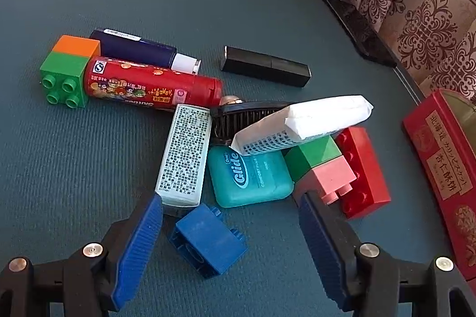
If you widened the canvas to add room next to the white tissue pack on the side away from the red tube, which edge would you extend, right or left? right
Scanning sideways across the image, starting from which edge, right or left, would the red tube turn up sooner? left
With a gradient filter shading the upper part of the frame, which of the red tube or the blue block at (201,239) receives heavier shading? the red tube
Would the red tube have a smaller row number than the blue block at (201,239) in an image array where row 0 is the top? yes
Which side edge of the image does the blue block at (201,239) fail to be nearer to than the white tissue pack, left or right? right
